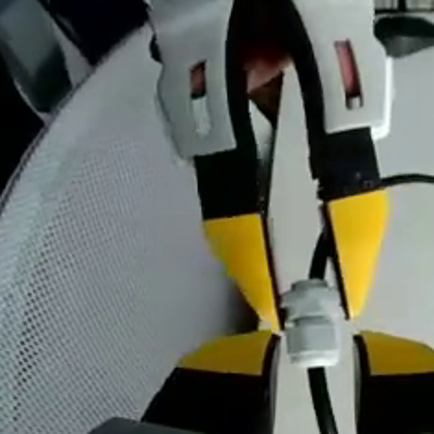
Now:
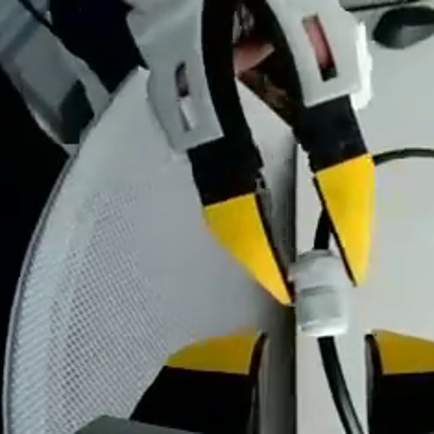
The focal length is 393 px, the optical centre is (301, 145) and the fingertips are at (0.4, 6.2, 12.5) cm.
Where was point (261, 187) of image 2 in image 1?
[265, 206]
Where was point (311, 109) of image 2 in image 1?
[330, 136]
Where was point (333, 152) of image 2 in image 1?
[347, 182]
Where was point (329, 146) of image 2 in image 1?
[344, 176]
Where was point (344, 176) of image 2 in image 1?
[356, 209]
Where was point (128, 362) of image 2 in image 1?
[83, 355]
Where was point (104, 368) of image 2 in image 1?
[58, 359]
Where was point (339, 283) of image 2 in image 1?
[334, 314]
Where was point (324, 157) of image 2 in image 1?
[337, 187]
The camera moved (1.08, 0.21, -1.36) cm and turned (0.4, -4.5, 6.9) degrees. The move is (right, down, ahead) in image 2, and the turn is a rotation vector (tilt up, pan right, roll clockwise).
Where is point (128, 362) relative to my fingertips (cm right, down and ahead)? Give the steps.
Match in image 1: (83, 355)
Lens distortion: too large to triangulate
Estimated depth ≈ 20.4 cm
Right of the camera ≈ -11.0 cm
Down from the camera ≈ 13.8 cm
Offset = (right, down, depth) − fingertips = (-11.0, 13.8, 20.4) − (0.4, 6.2, 12.5) = (-11.4, 7.6, 7.9) cm
Between the fingers? no
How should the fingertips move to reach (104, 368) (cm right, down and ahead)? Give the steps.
Match in image 1: (58, 359)
Lens distortion: too large to triangulate
Estimated depth ≈ 18.8 cm
Right of the camera ≈ -12.0 cm
Down from the camera ≈ 13.5 cm
Offset = (right, down, depth) − fingertips = (-12.0, 13.5, 18.8) − (0.4, 6.2, 12.5) = (-12.4, 7.3, 6.3) cm
Between the fingers? no
